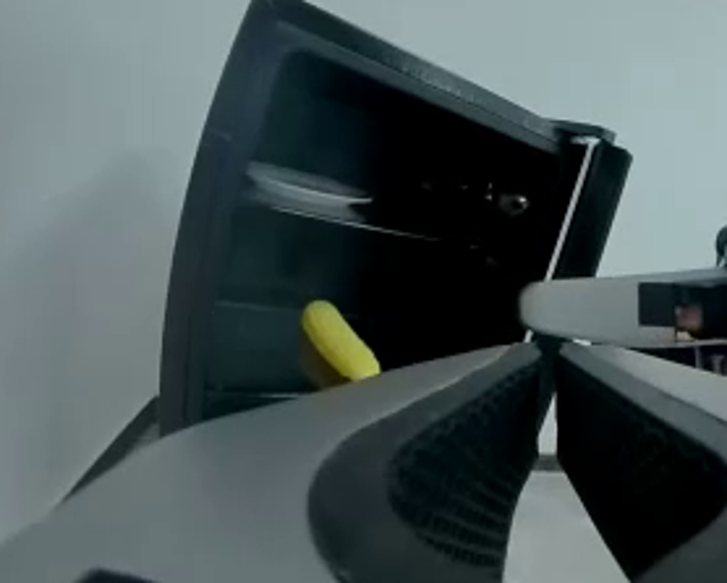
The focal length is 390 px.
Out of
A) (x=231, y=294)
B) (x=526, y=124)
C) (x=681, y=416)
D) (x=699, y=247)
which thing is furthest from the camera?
(x=699, y=247)

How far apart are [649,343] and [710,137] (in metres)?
1.270

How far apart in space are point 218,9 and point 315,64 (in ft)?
2.498

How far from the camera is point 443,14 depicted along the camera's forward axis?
86.4 centimetres

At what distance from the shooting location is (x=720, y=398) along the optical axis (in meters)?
0.062

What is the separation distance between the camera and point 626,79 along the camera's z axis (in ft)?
2.757

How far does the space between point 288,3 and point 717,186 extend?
136.2 cm

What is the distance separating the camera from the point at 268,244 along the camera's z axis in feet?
2.137

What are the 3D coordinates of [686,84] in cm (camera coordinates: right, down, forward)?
(95.0, -59.2, 80.5)

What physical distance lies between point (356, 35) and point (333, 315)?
406 mm

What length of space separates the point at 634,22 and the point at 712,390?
1.249 metres

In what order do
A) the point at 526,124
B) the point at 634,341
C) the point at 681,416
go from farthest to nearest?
the point at 526,124, the point at 634,341, the point at 681,416

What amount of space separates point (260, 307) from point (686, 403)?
657 mm

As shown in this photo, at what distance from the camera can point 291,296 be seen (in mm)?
695

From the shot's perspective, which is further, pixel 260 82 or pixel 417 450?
pixel 260 82

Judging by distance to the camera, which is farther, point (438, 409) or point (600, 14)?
point (600, 14)

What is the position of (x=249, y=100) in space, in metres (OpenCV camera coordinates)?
(-0.089, -0.127, 0.280)

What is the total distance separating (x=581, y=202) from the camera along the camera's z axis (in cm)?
38.3

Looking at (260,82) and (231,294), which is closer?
(260,82)

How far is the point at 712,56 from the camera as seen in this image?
746 millimetres

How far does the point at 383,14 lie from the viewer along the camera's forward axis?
88.6 centimetres

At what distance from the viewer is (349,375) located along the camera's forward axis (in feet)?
1.783

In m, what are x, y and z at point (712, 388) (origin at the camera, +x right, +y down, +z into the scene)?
(0.070, 0.028, 0.066)
